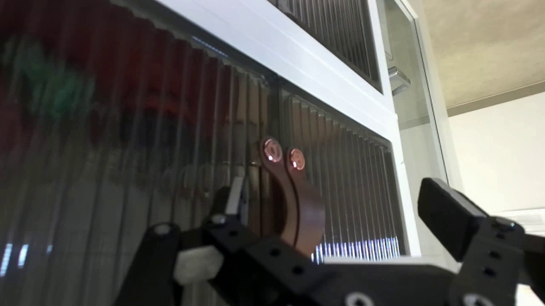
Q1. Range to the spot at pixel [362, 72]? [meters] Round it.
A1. 0.35 m

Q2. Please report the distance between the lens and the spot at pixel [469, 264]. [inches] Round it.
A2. 3 in

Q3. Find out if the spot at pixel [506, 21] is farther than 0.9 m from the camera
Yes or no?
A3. Yes

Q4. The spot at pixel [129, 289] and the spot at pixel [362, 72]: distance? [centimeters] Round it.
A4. 33 cm

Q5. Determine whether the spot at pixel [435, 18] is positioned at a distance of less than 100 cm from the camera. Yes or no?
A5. No

